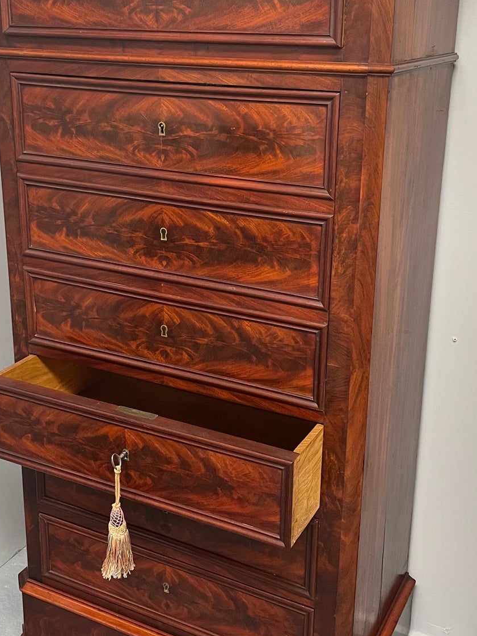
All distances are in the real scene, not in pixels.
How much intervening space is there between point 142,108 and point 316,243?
0.37 metres

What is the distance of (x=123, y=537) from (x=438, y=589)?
0.80 m

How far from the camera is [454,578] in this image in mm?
1869

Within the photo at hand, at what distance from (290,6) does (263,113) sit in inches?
6.2

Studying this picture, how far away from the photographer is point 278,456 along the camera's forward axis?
127 centimetres

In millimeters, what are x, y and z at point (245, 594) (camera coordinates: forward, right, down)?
(1575, 12, 511)

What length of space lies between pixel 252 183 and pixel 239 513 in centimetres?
52

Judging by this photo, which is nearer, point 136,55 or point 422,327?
point 136,55

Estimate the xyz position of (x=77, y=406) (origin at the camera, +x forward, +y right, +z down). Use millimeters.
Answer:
(1446, -276, 152)

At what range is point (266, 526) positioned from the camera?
52.1 inches

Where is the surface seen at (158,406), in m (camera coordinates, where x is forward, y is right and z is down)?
(1.78, -0.17, 0.19)

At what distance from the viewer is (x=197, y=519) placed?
1404mm

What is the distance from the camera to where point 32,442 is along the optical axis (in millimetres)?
1521

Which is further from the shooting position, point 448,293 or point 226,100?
point 448,293

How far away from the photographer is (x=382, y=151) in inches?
47.9

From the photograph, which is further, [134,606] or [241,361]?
[134,606]

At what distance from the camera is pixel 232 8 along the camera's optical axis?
4.01 ft

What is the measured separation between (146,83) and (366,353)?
558 millimetres

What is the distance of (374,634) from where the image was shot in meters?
1.73

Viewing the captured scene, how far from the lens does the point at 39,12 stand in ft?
4.58

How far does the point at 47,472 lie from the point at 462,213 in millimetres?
923
